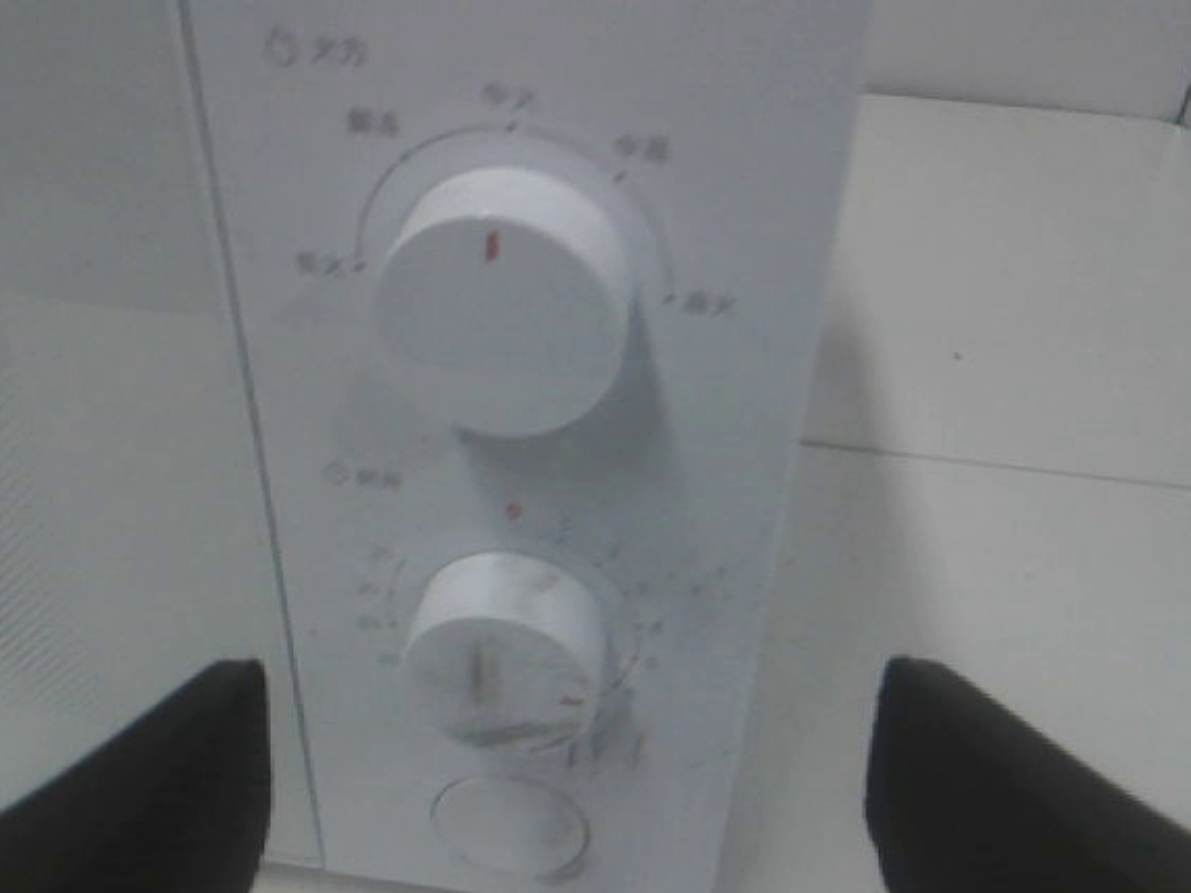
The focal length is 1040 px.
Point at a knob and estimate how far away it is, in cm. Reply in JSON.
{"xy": [504, 294], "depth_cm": 14.4}
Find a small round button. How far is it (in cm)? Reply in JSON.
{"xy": [510, 826], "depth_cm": 23.7}
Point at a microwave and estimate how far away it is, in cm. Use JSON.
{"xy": [397, 271], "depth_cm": 14.5}
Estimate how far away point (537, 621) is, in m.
0.181
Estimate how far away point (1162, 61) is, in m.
0.858
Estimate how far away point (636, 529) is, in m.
0.184
